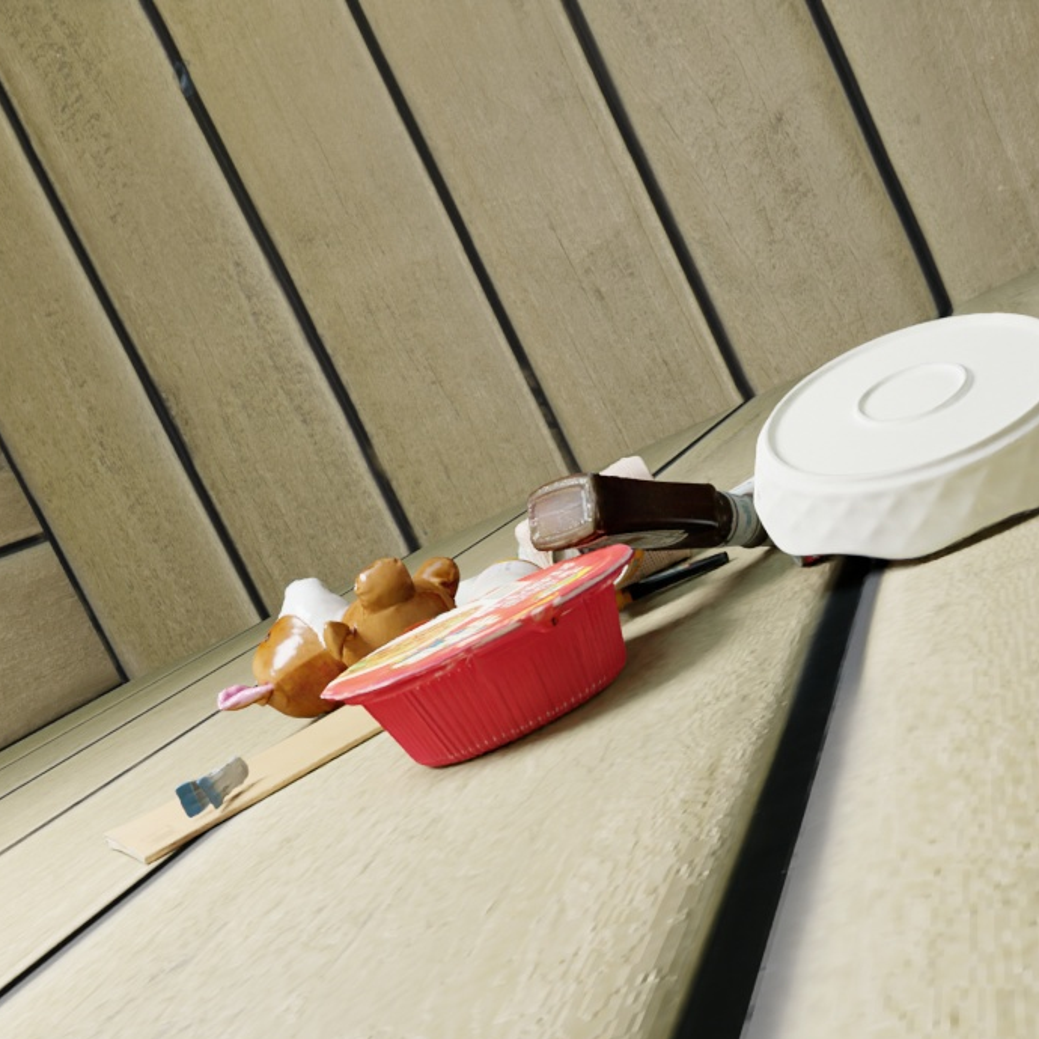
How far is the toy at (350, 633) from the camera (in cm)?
114.0
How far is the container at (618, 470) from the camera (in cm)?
111.1
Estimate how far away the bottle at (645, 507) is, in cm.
89.1
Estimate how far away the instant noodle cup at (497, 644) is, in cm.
78.4
